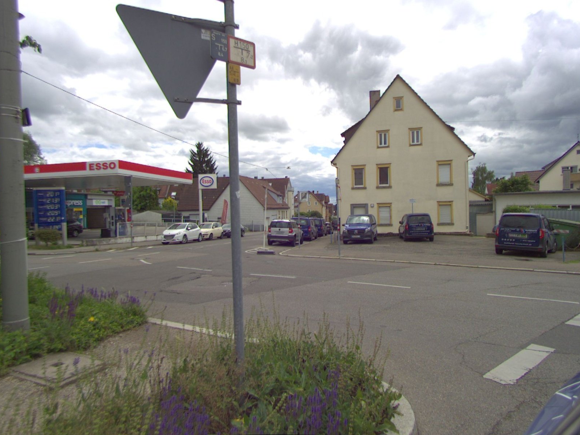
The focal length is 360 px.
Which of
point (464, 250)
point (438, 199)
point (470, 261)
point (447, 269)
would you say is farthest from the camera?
point (438, 199)

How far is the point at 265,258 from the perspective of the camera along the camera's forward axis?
1424cm

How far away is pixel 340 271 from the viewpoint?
1054 cm

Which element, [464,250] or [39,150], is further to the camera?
[39,150]

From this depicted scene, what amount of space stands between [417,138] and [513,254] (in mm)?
16522

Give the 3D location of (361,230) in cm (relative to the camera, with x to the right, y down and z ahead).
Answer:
(445, 75, 2261)

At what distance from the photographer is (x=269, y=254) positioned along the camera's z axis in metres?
16.2

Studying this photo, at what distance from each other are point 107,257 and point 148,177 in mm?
16368

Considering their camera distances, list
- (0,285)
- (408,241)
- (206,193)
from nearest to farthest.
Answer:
(0,285), (408,241), (206,193)

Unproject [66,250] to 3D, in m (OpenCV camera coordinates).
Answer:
(-11.27, 1.62, 17.78)

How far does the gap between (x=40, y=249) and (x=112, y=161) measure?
8384 mm

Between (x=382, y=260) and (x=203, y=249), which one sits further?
(x=203, y=249)

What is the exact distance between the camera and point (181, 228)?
25.0m

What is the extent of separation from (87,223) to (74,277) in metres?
41.9

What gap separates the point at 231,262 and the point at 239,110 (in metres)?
10.5

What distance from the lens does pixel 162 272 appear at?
10.4 metres

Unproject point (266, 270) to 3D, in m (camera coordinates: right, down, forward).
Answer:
(-0.71, 1.53, 10.76)

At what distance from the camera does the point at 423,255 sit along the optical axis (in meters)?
14.5

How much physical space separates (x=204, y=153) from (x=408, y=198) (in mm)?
58815

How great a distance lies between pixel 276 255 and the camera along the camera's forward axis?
15758 mm

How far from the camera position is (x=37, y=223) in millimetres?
20275

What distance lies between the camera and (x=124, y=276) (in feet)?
31.3

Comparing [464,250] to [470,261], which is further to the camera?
[464,250]
